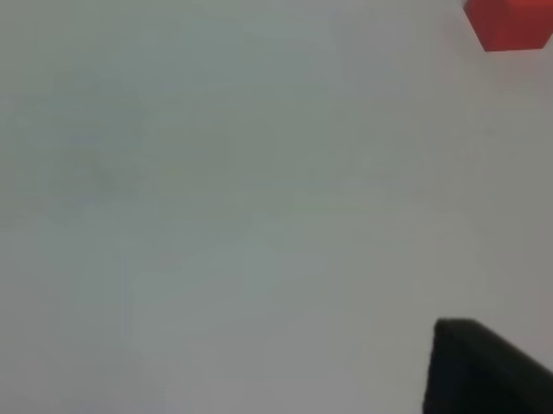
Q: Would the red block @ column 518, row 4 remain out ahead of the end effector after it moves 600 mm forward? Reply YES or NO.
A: NO.
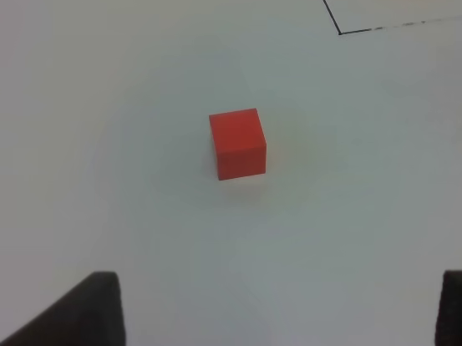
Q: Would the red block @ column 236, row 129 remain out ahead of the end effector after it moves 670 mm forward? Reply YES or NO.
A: NO.
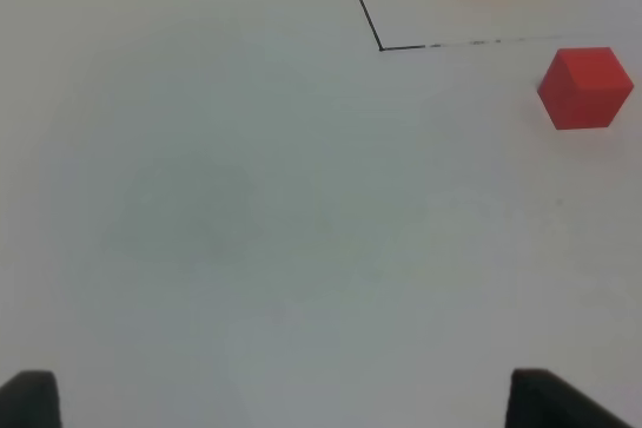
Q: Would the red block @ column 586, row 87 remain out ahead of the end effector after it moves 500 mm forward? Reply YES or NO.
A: NO.
